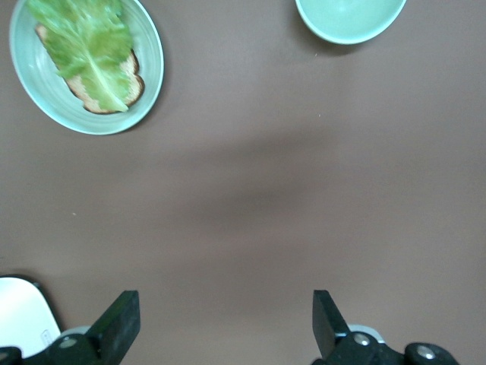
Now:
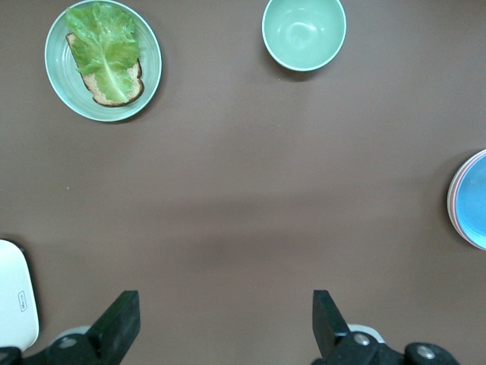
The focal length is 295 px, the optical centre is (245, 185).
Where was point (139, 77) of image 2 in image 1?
[136, 73]
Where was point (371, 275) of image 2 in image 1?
[434, 277]
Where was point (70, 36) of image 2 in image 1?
[40, 29]
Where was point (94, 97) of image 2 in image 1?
[85, 105]
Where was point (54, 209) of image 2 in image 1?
[62, 238]
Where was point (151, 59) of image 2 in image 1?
[148, 47]
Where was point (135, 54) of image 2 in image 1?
[127, 43]
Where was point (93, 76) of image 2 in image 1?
[78, 79]
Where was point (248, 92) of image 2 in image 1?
[277, 76]
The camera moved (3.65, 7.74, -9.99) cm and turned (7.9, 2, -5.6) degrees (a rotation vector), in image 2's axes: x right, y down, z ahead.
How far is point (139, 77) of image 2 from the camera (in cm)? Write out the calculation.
Match in image 1: (136, 73)
Lens distortion: small
Corrected for the turn = (136, 73) rotated by (-7.9, -2, 5.6) degrees = (138, 106)
Disparity in y = 106 - 77 = 29 px
Pixels from centre = 106 - 185 = -79 px
Depth = (focal length · move down - pixels from centre · move ahead) / disparity = (295 · 7.74 - (-79) · (-9.99)) / 29 = (2283.3 - 789.21) / 29 = 1494.09 / 29 = 51.5 cm
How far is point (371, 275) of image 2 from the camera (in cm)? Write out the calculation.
Match in image 1: (434, 277)
Lens distortion: small
Corrected for the turn = (434, 277) rotated by (-7.9, -2, 5.6) degrees = (418, 340)
Disparity in y = 340 - 275 = 65 px
Pixels from centre = 340 - 185 = 155 px
Depth = (focal length · move down - pixels from centre · move ahead) / disparity = (295 · 7.74 - 155 · (-9.99)) / 65 = (2283.3 - (-1548.45)) / 65 = 3831.75 / 65 = 59.0 cm
